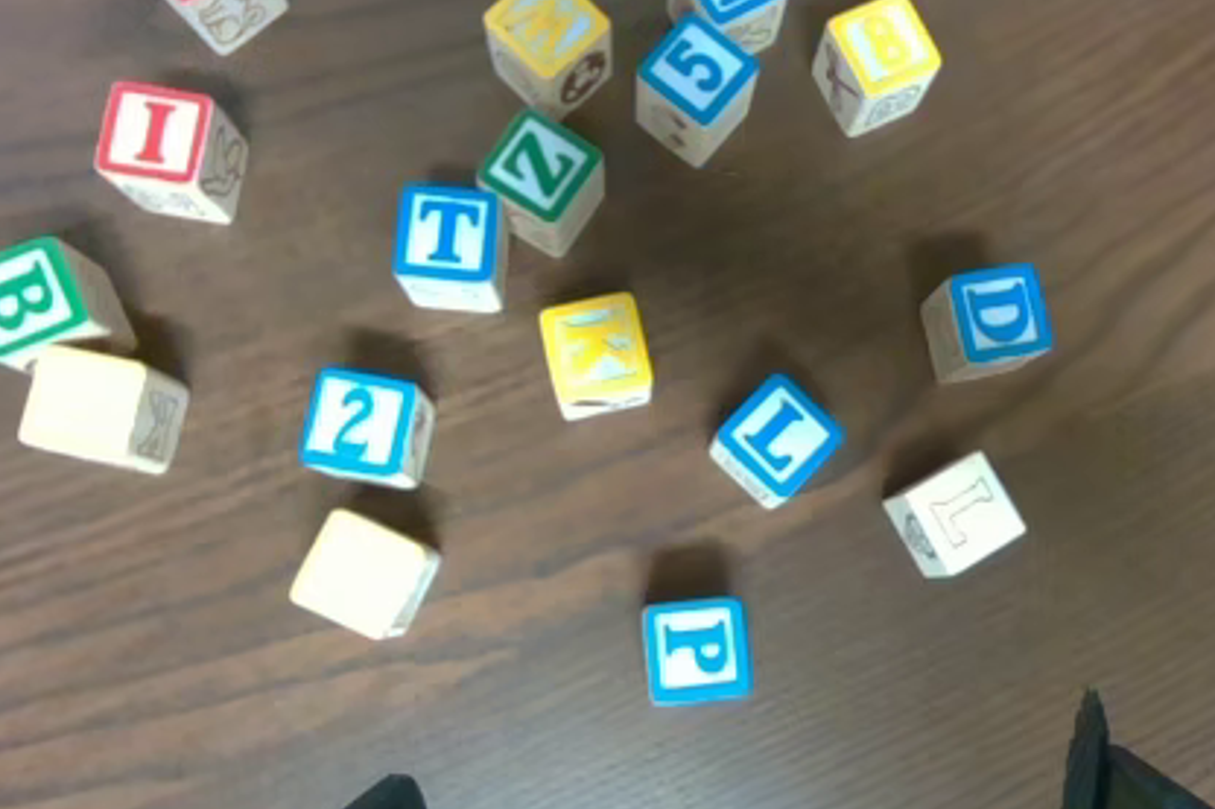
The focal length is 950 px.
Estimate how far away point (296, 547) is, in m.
0.31
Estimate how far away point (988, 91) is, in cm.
35.5
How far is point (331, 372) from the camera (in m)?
0.28
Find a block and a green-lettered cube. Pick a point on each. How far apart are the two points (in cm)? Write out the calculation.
Block: pixel (369, 570), depth ≈ 28.0 cm
Green-lettered cube: pixel (36, 293), depth ≈ 27.7 cm
Offset in the image plane ≈ 12.8 cm
Depth offset = 28.0 - 27.7 = 0.3 cm
Total distance = √(offset in the image plane² + depth offset²) = √(12.8² + 0.3²) = 12.8 cm
